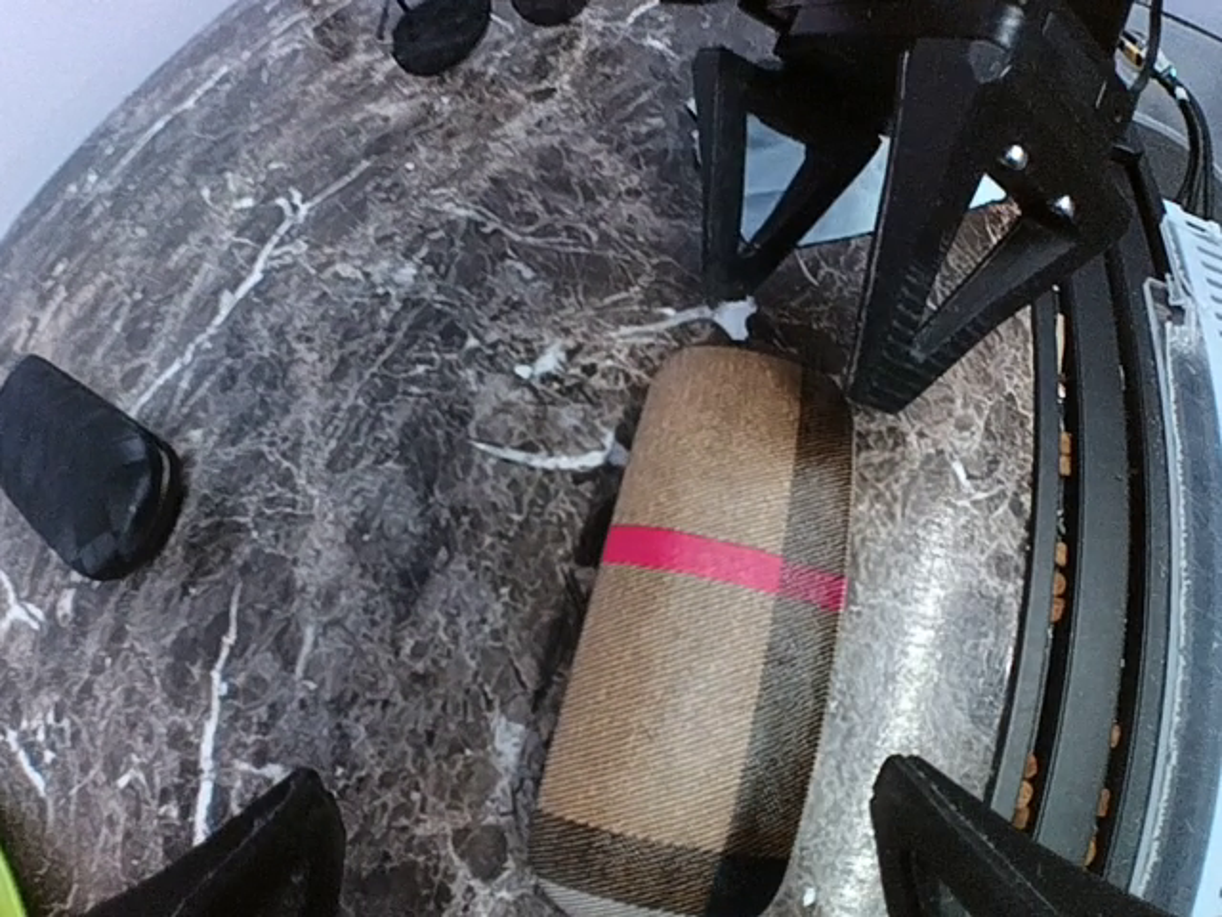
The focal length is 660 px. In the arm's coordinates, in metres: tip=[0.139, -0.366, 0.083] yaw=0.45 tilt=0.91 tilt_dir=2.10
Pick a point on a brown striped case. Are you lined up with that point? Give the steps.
Brown striped case: at (680, 759)
Where the gripper would land if it went straight down: (627, 801)
Gap right in the picture ≈ 0.012 m
Gap up in the picture ≈ 0.009 m
Picture right, in the arm's axes = (cos(yaw), sin(yaw)) = (cos(0.45), sin(0.45)) = (0.900, 0.435)
Picture up, in the arm's axes = (-sin(yaw), cos(yaw)) = (-0.435, 0.900)
Move = gap right * picture right + gap up * picture up = 0.012 * (0.900, 0.435) + 0.009 * (-0.435, 0.900) = (0.007, 0.013) m
New position = tip + move = (0.139, -0.366) + (0.007, 0.013) = (0.146, -0.353) m
Distance to move = sqrt(0.007^2 + 0.013^2) = 0.015 m
Lined up (within 0.02 m)? 0.015 < 0.02, so yes
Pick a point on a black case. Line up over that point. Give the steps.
Black case: at (90, 478)
Where the gripper would land if it went straight down: (627, 801)
Gap right in the picture ≈ -0.190 m
Gap up in the picture ≈ 0.089 m
Picture right, in the arm's axes = (cos(yaw), sin(yaw)) = (cos(0.45), sin(0.45)) = (0.900, 0.435)
Picture up, in the arm's axes = (-sin(yaw), cos(yaw)) = (-0.435, 0.900)
Move = gap right * picture right + gap up * picture up = -0.190 * (0.900, 0.435) + 0.089 * (-0.435, 0.900) = (-0.210, -0.003) m
New position = tip + move = (0.139, -0.366) + (-0.210, -0.003) = (-0.071, -0.369) m
Distance to move = sqrt((-0.210)^2 + (-0.003)^2) = 0.210 m
Lined up to begin with (within 0.02 m)? 0.210 >= 0.02, so no
